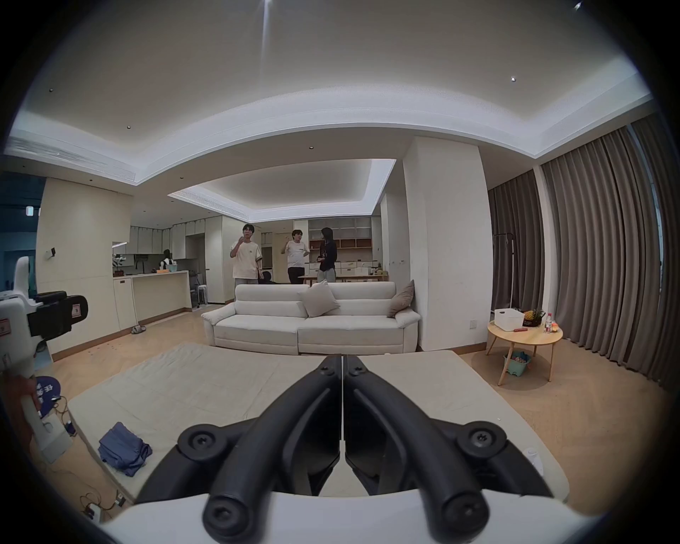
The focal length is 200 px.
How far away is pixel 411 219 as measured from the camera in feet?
7.299

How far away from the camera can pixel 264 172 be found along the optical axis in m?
3.128

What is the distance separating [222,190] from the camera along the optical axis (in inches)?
143.10

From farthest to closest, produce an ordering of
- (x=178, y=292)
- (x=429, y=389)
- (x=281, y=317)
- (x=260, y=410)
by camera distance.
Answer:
1. (x=178, y=292)
2. (x=281, y=317)
3. (x=429, y=389)
4. (x=260, y=410)

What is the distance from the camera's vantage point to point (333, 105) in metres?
1.603

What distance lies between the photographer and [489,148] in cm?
166.5

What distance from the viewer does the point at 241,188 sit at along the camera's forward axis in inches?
146.99

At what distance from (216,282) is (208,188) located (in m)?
2.465

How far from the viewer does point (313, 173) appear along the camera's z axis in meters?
3.430

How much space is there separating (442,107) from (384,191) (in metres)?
2.165

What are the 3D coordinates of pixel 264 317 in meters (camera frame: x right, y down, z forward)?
(-1.001, 0.605, 2.525)

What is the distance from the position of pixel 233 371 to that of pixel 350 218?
17.737 ft

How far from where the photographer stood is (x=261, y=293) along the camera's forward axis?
9.028 feet

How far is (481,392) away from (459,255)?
1465mm

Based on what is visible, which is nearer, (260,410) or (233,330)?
(260,410)

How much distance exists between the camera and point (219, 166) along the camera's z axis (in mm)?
2123

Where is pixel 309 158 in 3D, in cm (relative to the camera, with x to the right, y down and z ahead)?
(-37.5, -143.4, 225.8)

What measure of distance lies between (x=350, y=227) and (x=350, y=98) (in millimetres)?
4279

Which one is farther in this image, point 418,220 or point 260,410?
point 418,220

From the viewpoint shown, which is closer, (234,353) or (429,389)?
(429,389)

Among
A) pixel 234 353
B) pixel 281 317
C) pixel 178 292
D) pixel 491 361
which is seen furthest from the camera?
pixel 178 292

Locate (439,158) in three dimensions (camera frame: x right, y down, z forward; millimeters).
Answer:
(1041, -1185, 1726)

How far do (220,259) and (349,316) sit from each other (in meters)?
4.009
